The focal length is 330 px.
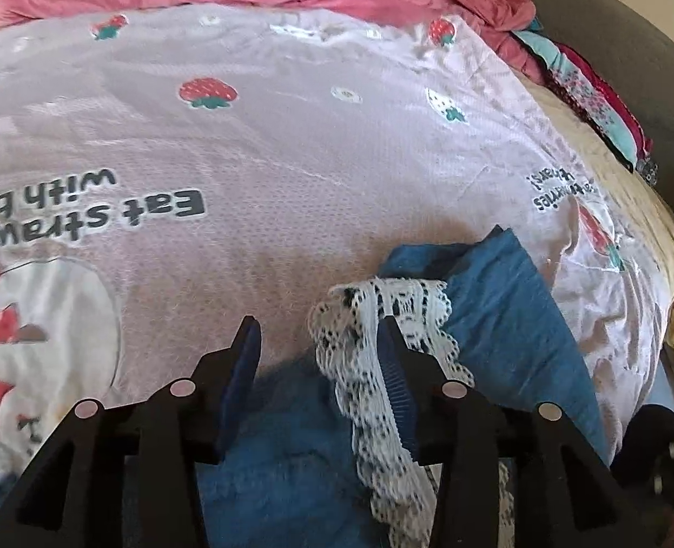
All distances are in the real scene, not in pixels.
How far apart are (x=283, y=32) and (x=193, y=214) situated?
0.39 meters

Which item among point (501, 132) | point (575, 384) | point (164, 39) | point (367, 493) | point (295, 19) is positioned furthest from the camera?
point (295, 19)

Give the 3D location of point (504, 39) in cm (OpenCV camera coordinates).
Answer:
(58.2, -76.1, 80.2)

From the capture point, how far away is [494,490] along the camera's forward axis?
49 millimetres

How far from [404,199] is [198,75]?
24.1cm

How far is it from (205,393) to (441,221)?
0.741 feet

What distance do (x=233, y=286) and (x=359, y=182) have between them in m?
0.13

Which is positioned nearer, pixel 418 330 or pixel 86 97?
pixel 418 330

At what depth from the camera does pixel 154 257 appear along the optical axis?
0.17 metres

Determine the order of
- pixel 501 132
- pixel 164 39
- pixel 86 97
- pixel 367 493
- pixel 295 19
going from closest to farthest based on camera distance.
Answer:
pixel 367 493 → pixel 86 97 → pixel 164 39 → pixel 501 132 → pixel 295 19

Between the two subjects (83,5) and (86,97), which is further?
(83,5)

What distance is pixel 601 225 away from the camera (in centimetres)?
34.0

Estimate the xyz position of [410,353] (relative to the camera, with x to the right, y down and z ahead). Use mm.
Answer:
(23, 25, 99)

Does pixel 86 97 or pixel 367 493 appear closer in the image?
pixel 367 493

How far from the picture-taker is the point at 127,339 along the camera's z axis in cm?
13.7

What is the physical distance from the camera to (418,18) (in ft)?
2.02

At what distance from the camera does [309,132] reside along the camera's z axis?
0.875 feet

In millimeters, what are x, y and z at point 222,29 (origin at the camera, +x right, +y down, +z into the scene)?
(-154, -333, 346)

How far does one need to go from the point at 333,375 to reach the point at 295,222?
0.354 ft

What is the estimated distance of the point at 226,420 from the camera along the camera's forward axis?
0.07 m

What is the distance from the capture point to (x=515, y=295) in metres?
0.19

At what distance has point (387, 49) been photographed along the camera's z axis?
1.470 feet

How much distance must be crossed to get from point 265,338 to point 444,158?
25.5 cm
